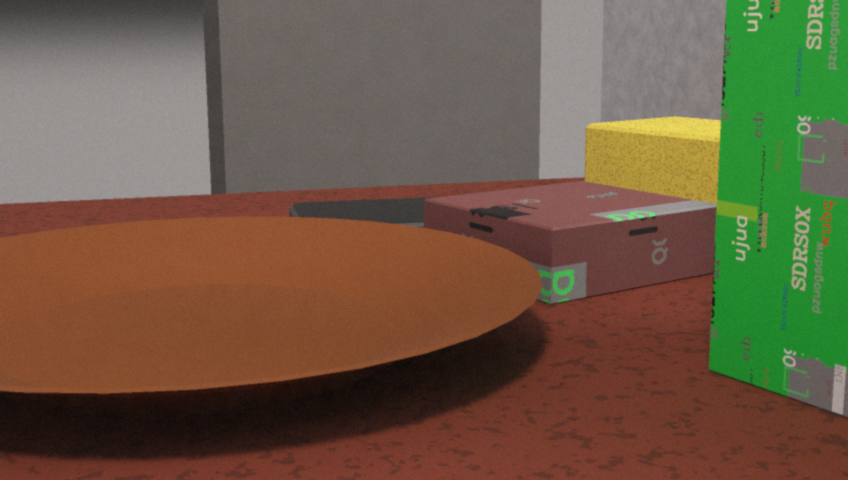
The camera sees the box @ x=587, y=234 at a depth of 38 cm.
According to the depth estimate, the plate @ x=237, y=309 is 35 cm from the camera.
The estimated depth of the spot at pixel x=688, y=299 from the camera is 38 cm.
